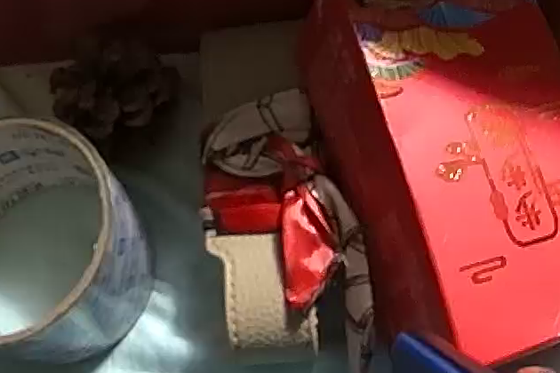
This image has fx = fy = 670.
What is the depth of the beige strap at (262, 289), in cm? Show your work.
True span ≈ 4.4 cm
Opposite edges: (250, 234), (279, 360)
Span in pixels = sqrt((279 - 250)^2 + (360 - 234)^2) = 129 px
Distance from the camera = focal length * true span / span in pixels = 670 * 4.4 / 129 = 22.9 cm
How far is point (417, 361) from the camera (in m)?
0.120
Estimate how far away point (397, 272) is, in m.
0.195
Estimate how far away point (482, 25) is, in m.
0.202
